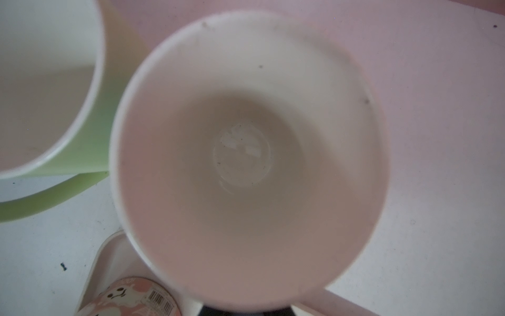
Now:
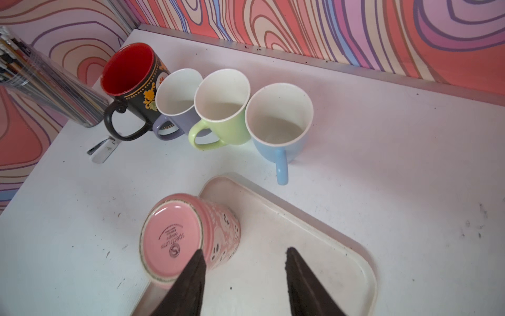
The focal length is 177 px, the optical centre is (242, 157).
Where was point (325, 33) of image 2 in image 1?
out of view
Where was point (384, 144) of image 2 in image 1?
[429, 136]
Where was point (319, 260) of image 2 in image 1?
out of view
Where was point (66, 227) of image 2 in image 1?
out of view
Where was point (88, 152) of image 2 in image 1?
out of view
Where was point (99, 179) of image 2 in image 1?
out of view
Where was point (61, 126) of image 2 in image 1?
out of view
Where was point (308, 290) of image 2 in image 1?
on the gripper
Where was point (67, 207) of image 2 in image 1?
out of view
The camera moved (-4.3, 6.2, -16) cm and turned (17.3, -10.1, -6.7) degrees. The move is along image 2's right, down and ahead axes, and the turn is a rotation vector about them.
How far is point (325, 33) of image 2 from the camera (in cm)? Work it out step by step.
Match in image 1: out of view, so can't triangulate
Estimated depth: about 32.5 cm
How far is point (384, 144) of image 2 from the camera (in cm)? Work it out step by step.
Match in image 1: (429, 136)
Lens distortion: small
Corrected for the turn = (429, 136) rotated by (-17.3, 10.1, 6.7) degrees = (518, 222)
Disparity in x = 518 - 384 = 134 px
Pixels from centre = 518 - 242 = 276 px
Depth = (focal length * move right - pixels from centre * move ahead) / disparity = (177 * (-4.3) - 276 * (-16)) / 134 = (-761.1 - (-4416)) / 134 = 3654.9 / 134 = 27.3 cm
